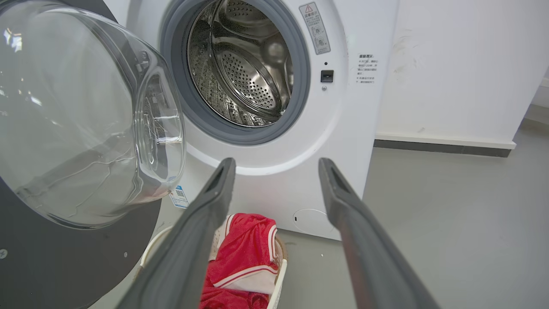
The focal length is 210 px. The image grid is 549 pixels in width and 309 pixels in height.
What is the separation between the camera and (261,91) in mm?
849

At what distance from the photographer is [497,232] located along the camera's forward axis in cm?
61.7

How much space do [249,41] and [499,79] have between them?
38.09 inches

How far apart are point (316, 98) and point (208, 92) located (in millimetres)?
479

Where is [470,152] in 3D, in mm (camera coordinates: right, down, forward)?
(913, -1, 942)

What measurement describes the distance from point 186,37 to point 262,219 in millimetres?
483

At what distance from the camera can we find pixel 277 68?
0.792 meters

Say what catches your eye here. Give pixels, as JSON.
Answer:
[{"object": "door", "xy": [64, 266]}]

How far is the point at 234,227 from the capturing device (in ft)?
1.701

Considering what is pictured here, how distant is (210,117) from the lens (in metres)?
0.567

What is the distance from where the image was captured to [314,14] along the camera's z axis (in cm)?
34.7

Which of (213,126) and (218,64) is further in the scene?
(218,64)

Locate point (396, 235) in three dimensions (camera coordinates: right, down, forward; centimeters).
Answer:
(38.3, 25.7, 64.5)

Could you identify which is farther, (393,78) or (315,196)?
(393,78)

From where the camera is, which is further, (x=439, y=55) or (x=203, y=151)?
(x=439, y=55)

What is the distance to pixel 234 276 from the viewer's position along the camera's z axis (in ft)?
1.639

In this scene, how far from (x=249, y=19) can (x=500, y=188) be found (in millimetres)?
1117

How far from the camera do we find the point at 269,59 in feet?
2.561
